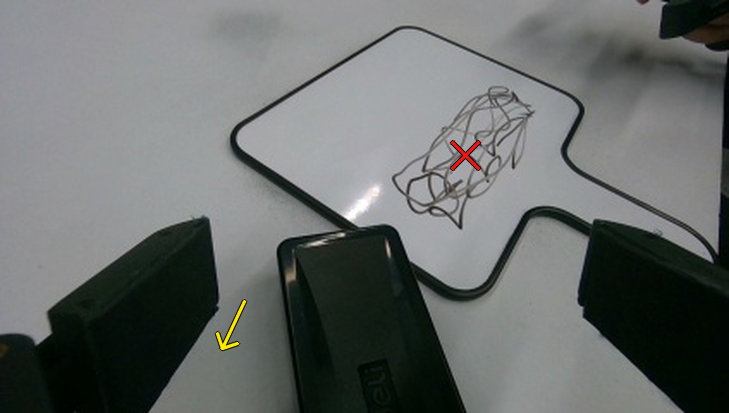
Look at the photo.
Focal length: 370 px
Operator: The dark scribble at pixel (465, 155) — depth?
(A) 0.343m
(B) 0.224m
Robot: (B)
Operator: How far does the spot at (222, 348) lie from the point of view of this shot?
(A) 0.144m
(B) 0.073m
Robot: (A)
